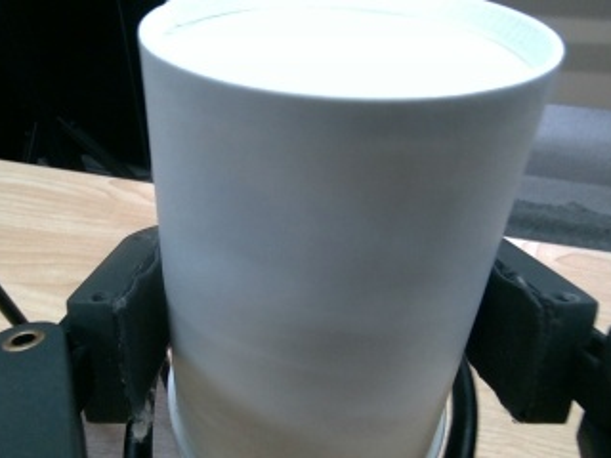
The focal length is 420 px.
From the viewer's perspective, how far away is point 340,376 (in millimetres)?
64

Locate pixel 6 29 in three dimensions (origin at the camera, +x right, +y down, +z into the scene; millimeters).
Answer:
(-789, -528, 1033)

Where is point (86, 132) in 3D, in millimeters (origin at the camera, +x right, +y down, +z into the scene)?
(-737, -325, 1344)

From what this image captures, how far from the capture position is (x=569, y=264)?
32.7 centimetres

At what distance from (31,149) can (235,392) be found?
1.455m

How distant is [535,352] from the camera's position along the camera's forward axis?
7.1 centimetres

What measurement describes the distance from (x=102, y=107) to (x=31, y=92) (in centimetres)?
19.7

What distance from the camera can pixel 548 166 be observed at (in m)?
1.660

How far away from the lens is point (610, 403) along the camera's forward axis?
6.3 centimetres

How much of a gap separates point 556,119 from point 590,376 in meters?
2.234

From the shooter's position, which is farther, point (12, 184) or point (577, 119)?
point (577, 119)

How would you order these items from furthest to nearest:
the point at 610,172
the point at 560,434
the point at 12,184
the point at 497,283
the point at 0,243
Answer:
the point at 610,172 → the point at 12,184 → the point at 0,243 → the point at 560,434 → the point at 497,283

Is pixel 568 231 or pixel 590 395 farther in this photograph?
pixel 568 231

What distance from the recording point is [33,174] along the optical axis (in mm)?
403

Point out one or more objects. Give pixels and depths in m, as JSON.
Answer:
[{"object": "white cup", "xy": [340, 191], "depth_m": 0.048}]

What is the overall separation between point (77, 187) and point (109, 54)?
0.957 meters

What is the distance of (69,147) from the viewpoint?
4.346 feet

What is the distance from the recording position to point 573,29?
1.162 m
